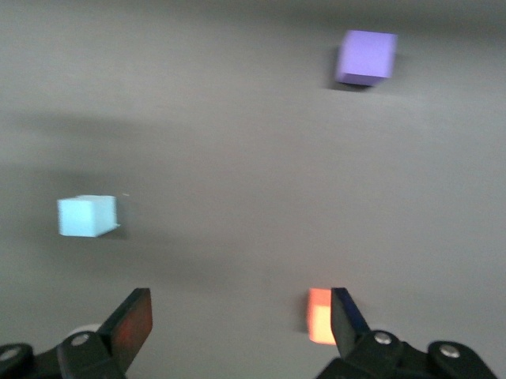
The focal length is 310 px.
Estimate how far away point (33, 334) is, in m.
0.598
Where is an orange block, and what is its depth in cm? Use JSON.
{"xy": [320, 316], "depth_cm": 49.3}
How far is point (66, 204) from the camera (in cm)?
48.8
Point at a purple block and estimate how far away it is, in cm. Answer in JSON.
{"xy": [365, 58], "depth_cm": 43.8}
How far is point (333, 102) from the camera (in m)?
0.500
